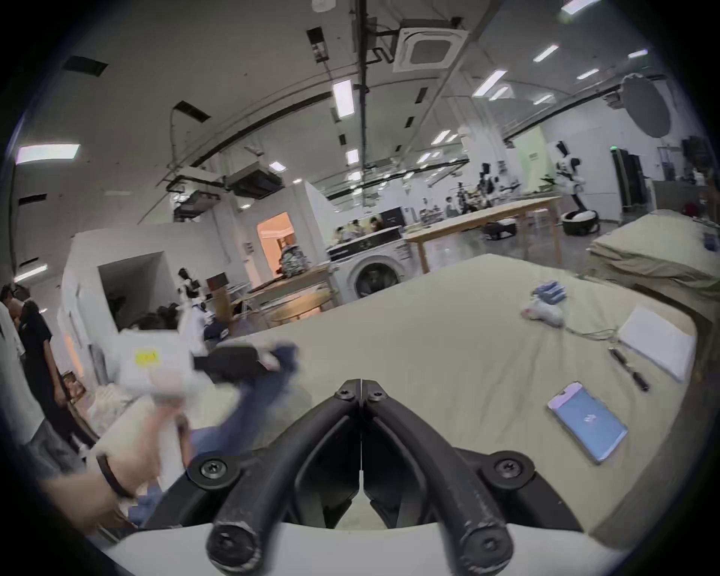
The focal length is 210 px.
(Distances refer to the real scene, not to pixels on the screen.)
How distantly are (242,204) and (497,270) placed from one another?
747.3 cm

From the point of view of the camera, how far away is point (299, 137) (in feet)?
21.35

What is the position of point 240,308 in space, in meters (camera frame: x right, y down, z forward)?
(-3.218, 0.548, 5.175)

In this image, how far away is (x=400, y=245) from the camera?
1546mm

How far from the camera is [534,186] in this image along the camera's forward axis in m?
3.34

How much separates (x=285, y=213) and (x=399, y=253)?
5.77 m

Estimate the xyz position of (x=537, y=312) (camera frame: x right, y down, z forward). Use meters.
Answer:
(0.442, 0.061, 0.410)

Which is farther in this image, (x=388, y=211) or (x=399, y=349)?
(x=388, y=211)

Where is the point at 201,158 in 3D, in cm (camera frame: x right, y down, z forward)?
(-334.1, -273.5, 311.4)

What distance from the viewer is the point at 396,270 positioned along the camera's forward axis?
5.263 feet

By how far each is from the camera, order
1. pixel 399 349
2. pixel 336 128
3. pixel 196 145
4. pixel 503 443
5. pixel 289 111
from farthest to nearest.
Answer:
pixel 336 128, pixel 196 145, pixel 289 111, pixel 399 349, pixel 503 443

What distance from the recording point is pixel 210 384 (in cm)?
66.0

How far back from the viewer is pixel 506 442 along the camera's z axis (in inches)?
8.17

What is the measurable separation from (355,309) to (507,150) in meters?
7.17

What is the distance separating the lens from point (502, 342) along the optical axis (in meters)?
0.41

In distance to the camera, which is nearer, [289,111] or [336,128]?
[289,111]

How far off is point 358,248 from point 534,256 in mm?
2452

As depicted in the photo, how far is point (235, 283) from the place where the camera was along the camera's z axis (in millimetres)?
5857

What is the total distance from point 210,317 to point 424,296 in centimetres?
401.9

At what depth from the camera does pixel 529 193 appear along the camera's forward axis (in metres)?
3.29

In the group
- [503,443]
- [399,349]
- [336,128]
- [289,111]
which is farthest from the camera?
[336,128]

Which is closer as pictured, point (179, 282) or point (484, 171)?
point (484, 171)

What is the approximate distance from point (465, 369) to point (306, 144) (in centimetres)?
926.0
